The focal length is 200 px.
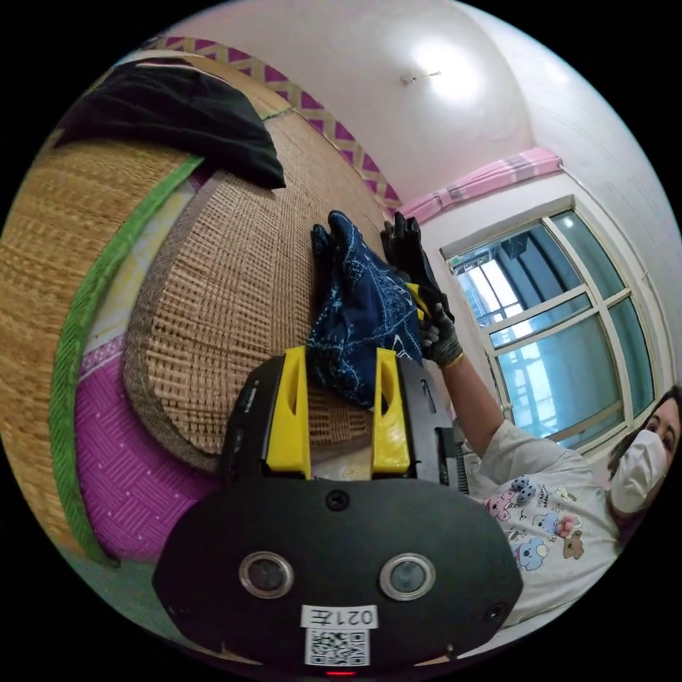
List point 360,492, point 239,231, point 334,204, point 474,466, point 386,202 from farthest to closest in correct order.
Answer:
point 386,202
point 474,466
point 334,204
point 239,231
point 360,492

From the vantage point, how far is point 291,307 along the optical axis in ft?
0.719

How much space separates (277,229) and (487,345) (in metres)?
1.710

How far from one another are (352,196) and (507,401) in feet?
5.470

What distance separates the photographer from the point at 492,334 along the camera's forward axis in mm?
1408

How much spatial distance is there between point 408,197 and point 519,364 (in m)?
1.996

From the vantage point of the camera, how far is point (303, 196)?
340 mm

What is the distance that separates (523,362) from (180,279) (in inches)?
76.70

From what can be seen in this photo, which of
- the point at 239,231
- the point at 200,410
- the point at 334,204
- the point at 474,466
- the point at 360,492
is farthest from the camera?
the point at 474,466

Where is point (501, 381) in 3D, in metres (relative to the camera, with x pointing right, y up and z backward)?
(1.227, -0.259, -1.248)

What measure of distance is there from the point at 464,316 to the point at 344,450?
1586 millimetres

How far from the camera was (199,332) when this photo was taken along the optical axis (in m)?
0.124

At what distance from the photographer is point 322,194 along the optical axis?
437mm

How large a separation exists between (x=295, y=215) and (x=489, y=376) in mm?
1547

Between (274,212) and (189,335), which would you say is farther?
(274,212)

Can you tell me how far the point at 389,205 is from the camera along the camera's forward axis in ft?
6.185

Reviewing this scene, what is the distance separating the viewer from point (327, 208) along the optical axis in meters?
0.421

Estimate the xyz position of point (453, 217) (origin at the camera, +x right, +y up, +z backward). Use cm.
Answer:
(111.8, 131.9, -158.8)

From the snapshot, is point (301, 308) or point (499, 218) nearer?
point (301, 308)

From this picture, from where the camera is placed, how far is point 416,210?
5.542 ft

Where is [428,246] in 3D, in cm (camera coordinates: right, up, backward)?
(83.3, 98.5, -170.0)

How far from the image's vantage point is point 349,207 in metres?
0.599

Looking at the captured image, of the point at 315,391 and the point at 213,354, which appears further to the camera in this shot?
the point at 315,391
